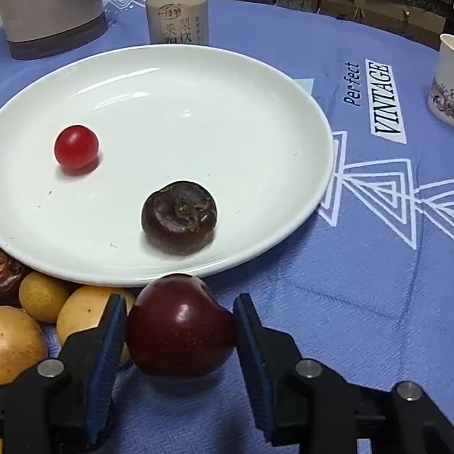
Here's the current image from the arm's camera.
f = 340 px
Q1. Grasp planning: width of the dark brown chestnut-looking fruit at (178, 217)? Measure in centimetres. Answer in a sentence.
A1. From the image, the width of the dark brown chestnut-looking fruit at (178, 217) is estimated at 4.0 centimeters.

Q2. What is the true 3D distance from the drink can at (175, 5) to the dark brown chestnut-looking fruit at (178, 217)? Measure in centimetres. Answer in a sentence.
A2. Going straight from the drink can at (175, 5) to the dark brown chestnut-looking fruit at (178, 217) covers 23.3 centimeters.

